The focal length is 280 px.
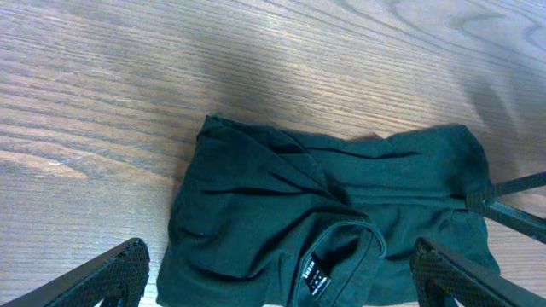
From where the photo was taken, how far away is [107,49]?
0.239 metres

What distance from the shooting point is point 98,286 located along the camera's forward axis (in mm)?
72

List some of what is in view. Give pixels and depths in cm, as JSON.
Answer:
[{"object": "shirt", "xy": [332, 205], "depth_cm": 23.9}]

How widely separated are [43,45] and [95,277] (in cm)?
24.5

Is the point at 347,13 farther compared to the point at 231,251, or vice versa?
the point at 347,13

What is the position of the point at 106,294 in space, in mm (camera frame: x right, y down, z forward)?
(-47, 39, 75)

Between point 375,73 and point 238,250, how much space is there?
240 mm

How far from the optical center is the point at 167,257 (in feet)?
0.685

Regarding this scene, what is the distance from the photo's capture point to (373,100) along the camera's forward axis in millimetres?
304

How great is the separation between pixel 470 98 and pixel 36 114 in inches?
17.87

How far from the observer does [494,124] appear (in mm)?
347

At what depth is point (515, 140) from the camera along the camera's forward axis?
1.151 feet

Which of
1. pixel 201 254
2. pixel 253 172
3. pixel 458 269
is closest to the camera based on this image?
pixel 458 269

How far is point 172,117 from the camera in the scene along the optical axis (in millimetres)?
241

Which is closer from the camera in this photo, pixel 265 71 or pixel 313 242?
pixel 313 242

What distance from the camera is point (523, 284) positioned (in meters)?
0.302

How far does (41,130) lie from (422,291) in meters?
0.267

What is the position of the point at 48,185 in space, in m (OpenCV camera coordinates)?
(-0.170, 0.023, 0.204)
